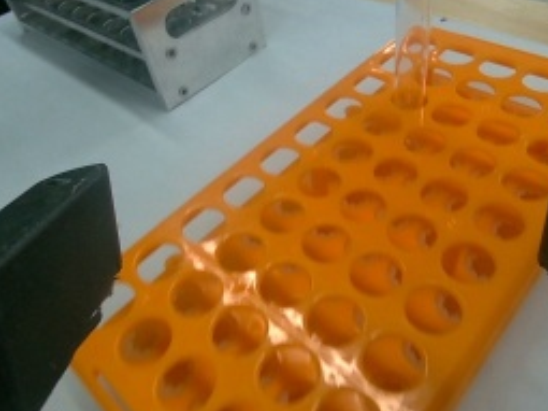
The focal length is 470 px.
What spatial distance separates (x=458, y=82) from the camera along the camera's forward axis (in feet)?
0.731

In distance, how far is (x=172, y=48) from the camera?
0.308 metres

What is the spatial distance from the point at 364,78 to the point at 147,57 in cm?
14.4

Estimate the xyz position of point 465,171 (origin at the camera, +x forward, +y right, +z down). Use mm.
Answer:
(189, 79, -14)

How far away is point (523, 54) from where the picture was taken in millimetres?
229

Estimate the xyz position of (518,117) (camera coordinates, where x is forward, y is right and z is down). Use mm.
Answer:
(200, 109, -39)

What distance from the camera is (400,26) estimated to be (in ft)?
0.610

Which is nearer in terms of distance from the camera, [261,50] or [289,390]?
[289,390]

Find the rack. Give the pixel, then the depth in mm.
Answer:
(357, 242), 171 mm

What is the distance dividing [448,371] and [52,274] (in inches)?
4.40

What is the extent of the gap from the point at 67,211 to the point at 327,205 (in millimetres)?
121

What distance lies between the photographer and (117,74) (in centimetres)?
37.5

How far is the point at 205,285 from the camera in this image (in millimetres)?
171

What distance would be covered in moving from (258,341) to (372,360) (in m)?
0.036

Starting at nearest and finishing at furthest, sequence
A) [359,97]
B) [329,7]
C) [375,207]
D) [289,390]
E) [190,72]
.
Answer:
1. [289,390]
2. [375,207]
3. [359,97]
4. [190,72]
5. [329,7]

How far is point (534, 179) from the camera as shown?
0.177 metres

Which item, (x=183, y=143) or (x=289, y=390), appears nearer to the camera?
(x=289, y=390)

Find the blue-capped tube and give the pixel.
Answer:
(415,3)

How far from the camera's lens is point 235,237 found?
0.598ft
